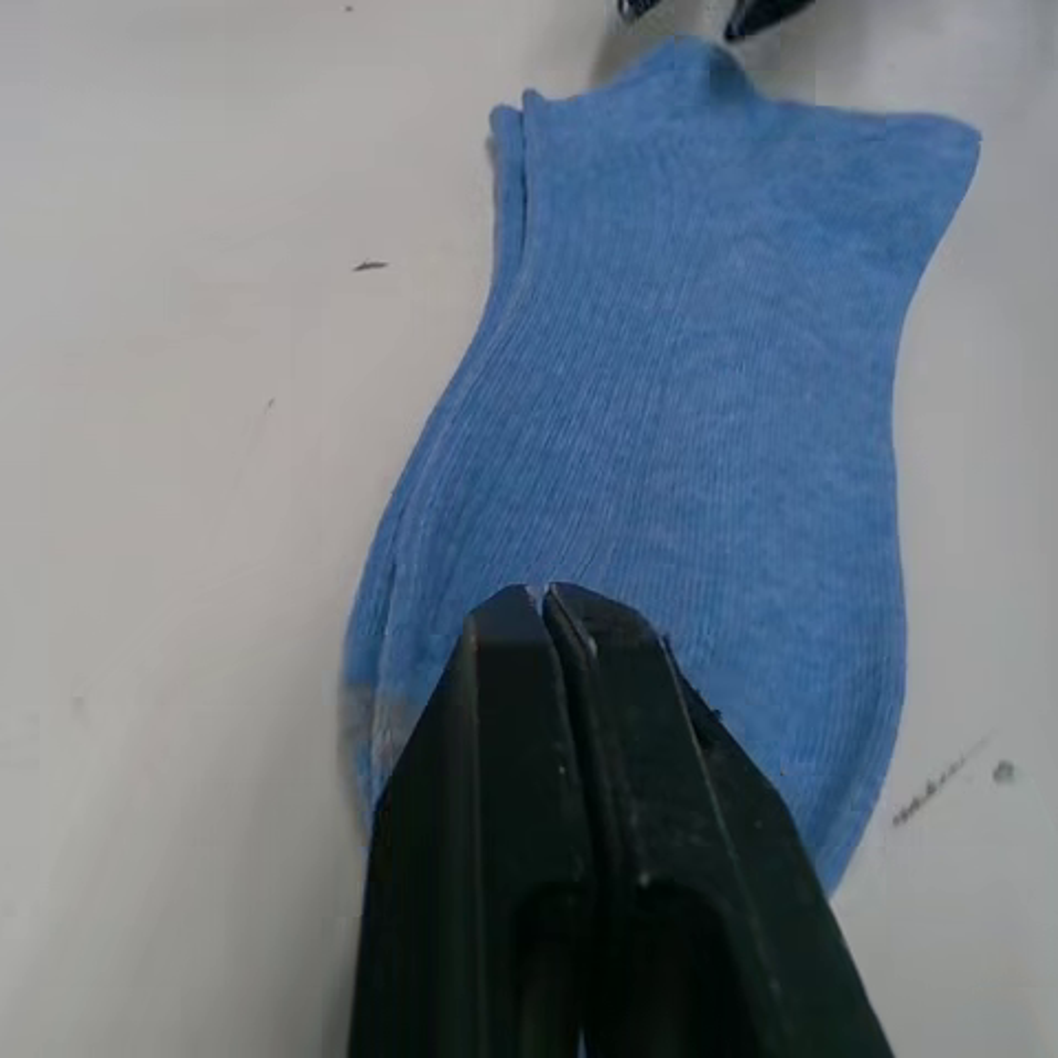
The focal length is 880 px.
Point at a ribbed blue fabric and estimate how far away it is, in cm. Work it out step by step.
Position in the image: (662, 435)
Opposite edges: (440, 405), (893, 488)
Size in pixels = sqrt((893 - 440)^2 + (488 - 405)^2) = 461 px
True size ≈ 7.6 cm
Distance from the camera = focal length * true size / size in pixels = 880 * 7.6 / 461 = 14.5 cm
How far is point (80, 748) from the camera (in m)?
0.132
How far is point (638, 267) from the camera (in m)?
0.169
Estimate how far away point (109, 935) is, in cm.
11.6
